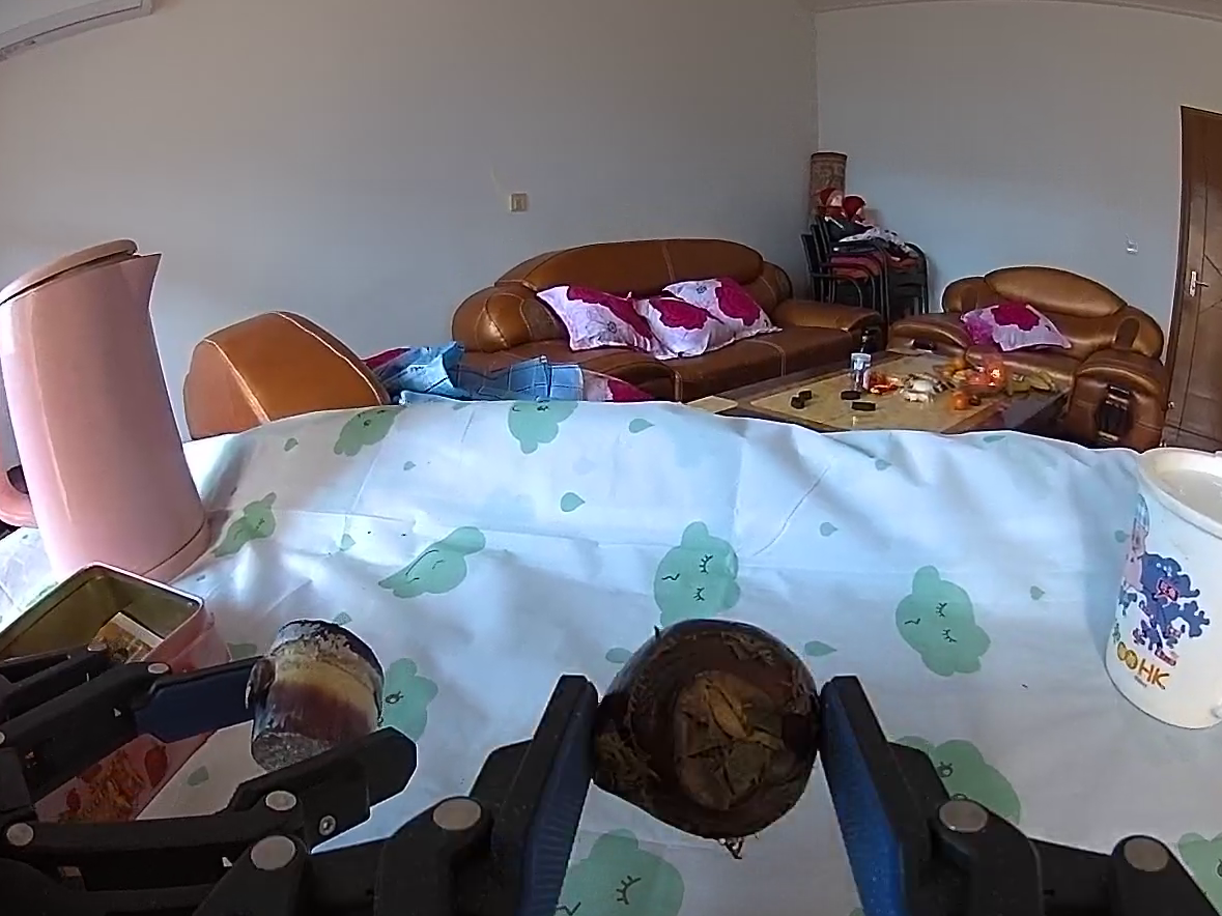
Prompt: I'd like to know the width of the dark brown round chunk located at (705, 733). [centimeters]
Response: 4.0 centimetres

